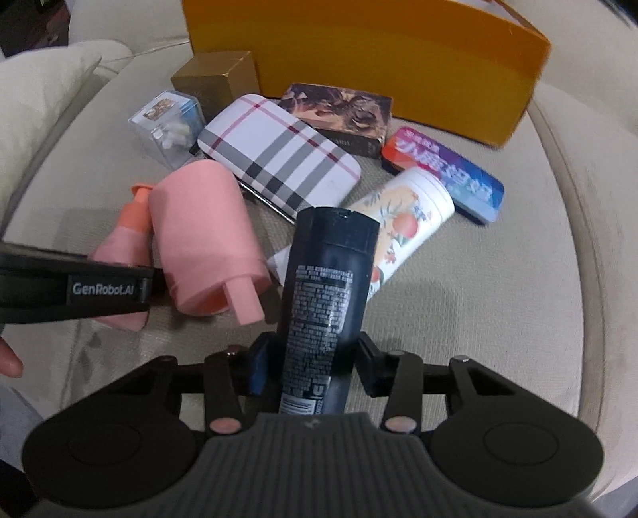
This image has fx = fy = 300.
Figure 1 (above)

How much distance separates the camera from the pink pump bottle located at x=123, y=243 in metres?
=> 0.138 metres
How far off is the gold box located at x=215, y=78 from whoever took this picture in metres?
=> 0.169 metres
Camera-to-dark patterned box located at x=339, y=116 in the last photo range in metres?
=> 0.180 metres
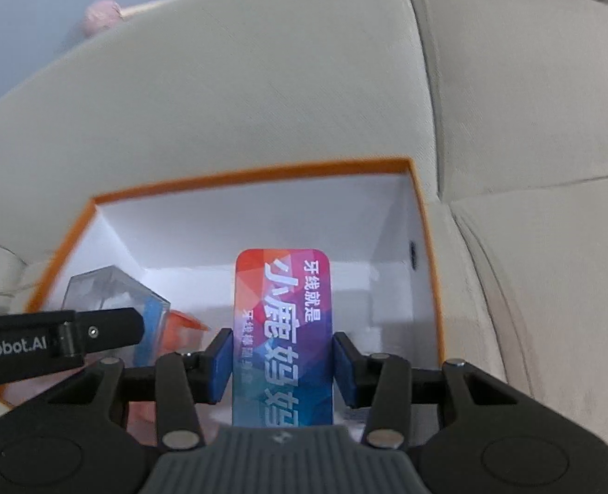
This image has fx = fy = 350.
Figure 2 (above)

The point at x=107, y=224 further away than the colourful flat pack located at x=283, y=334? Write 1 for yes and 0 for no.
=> 1
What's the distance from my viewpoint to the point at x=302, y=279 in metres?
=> 0.144 metres
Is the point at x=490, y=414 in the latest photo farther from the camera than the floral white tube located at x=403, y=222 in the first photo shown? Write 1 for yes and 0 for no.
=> 0
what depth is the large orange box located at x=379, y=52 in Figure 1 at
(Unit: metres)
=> 0.171 metres
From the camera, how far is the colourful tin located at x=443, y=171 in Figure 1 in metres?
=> 0.176 metres
